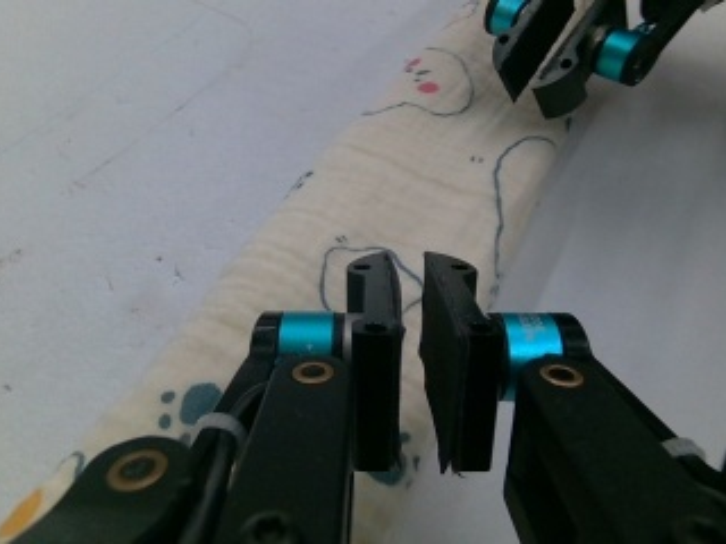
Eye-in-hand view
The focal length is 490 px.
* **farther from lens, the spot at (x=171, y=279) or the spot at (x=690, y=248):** the spot at (x=690, y=248)
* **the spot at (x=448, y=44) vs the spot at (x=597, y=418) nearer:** the spot at (x=597, y=418)
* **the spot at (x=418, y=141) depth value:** 183 mm
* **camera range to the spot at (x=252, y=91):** 219 mm
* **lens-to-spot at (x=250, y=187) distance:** 186 mm
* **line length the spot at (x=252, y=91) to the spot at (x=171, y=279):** 103 mm
